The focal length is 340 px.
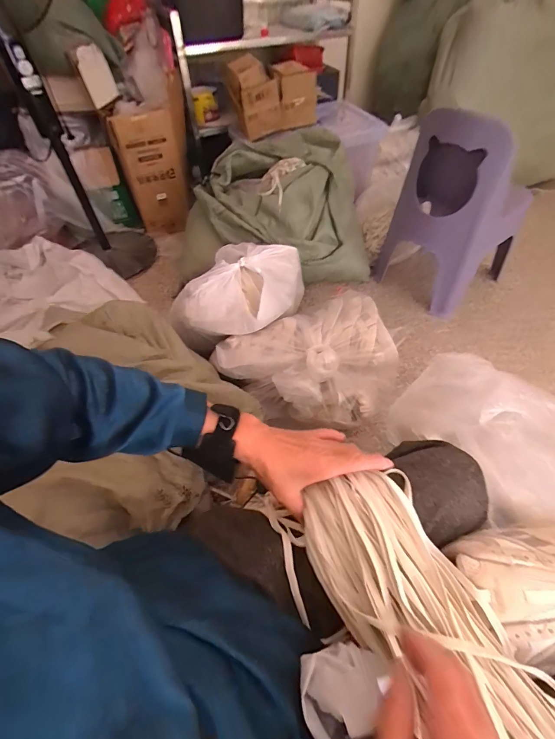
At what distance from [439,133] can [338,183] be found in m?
0.32

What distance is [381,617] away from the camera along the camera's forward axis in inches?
12.48

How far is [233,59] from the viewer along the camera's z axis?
117.0 cm

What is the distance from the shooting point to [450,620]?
304mm

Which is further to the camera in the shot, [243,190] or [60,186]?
[60,186]

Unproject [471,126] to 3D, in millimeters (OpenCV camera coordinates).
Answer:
(474, -594, 841)

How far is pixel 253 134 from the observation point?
1269mm

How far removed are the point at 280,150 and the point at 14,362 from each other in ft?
3.66

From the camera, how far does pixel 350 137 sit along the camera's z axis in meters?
1.30

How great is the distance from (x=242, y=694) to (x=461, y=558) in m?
0.25

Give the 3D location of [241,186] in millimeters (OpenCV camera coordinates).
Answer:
(-116, -588, 1106)

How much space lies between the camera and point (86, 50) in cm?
108.6

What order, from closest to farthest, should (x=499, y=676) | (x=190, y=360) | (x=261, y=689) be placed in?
(x=261, y=689) < (x=499, y=676) < (x=190, y=360)

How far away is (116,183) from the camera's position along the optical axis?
56.21 inches

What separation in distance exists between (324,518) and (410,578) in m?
0.10

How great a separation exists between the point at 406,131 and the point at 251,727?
1986mm

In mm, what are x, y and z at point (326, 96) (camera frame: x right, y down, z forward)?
(197, -1102, 1387)

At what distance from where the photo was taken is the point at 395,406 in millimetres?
689

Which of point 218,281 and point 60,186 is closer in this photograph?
point 218,281

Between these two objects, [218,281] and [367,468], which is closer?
[367,468]

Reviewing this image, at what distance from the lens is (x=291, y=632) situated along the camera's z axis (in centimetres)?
31.7

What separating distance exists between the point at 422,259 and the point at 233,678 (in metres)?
1.46

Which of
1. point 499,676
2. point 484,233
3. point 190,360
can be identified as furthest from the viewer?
point 484,233
